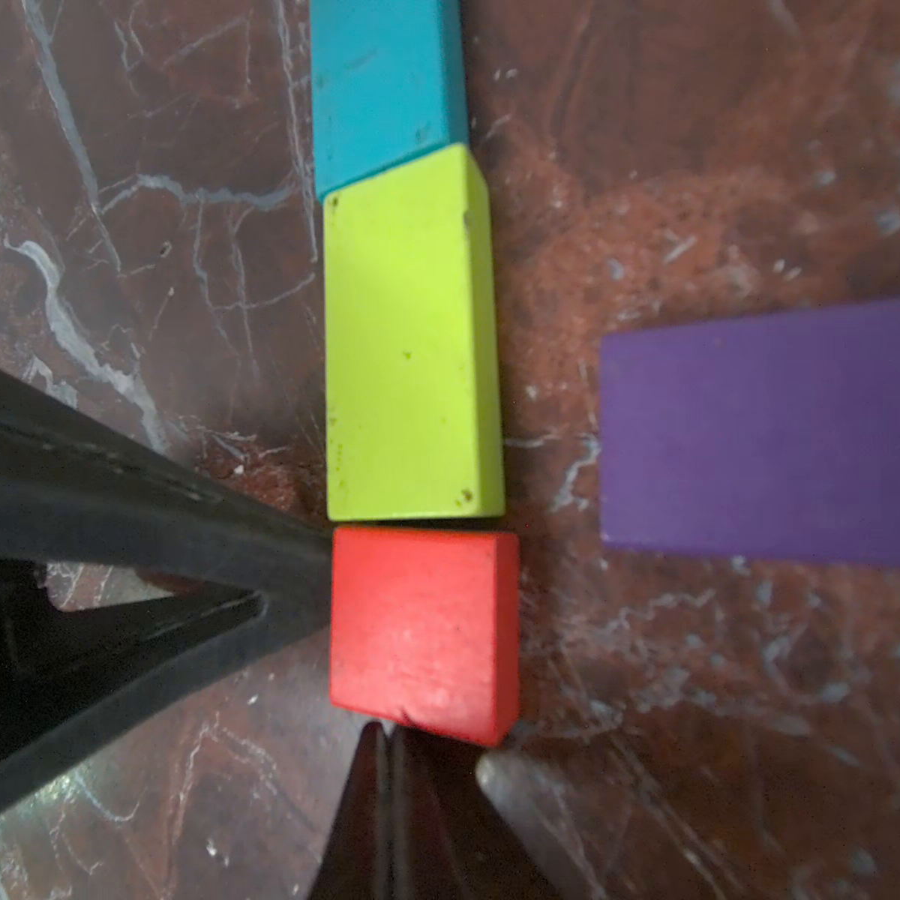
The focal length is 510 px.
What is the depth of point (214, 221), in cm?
13.7
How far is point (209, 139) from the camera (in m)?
0.141
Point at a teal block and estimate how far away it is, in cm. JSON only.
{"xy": [390, 104], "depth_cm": 9.4}
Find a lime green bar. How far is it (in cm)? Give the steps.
Location: (415, 433)
Edges: (400, 165), (416, 517)
Size in pixels = sqrt((416 - 400)^2 + (517 - 165)^2) = 352 px
Actual size ≈ 5.9 cm
Depth = focal length * actual size / size in pixels = 510 * 5.9 / 352 = 8.5 cm
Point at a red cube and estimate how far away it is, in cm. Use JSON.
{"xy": [425, 589], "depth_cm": 8.2}
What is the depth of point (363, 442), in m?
0.091
